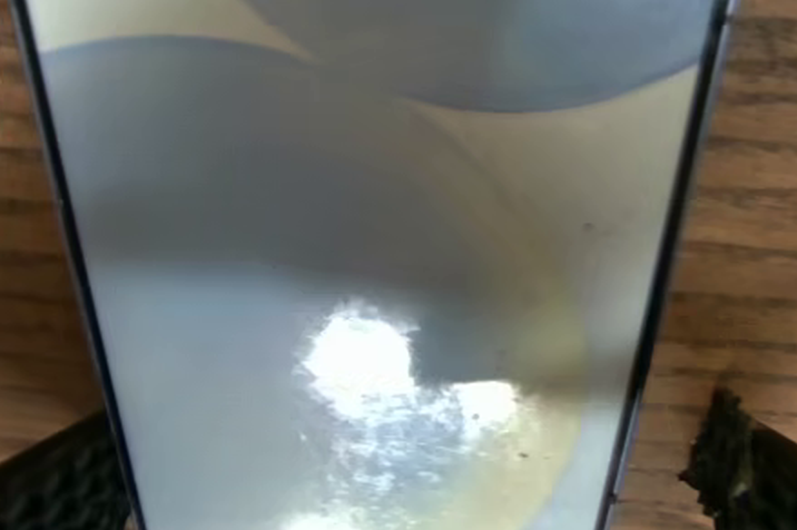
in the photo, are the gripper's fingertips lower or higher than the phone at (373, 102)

lower

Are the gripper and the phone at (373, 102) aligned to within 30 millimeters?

no

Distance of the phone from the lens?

73 millimeters

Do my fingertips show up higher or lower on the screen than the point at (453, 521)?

higher

